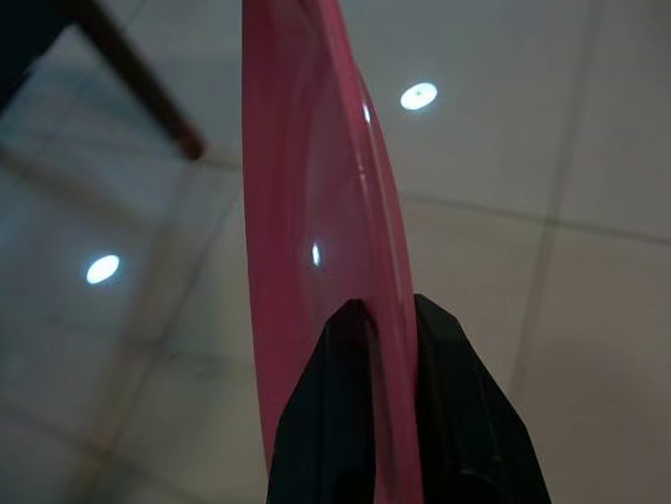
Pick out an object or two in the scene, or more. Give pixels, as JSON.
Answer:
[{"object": "red plate", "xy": [309, 181]}]

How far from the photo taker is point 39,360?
85.7cm

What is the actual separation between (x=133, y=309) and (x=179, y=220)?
6.71 inches

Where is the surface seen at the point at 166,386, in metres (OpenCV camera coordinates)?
(-0.263, 0.209, 0.780)

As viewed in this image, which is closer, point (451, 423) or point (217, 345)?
point (451, 423)

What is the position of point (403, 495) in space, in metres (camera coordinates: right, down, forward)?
(0.009, 0.033, 0.068)

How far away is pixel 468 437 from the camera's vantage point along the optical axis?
0.225 feet

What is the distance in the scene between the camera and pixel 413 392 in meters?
0.074

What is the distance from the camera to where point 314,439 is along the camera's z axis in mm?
70

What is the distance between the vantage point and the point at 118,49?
759 millimetres

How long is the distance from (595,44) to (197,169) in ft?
2.359

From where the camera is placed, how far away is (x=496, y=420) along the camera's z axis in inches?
2.85

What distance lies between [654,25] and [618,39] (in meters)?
0.060

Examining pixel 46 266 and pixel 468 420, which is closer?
pixel 468 420

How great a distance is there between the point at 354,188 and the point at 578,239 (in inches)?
28.52

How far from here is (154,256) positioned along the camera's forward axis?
34.38 inches

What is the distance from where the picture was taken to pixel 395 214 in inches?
3.00
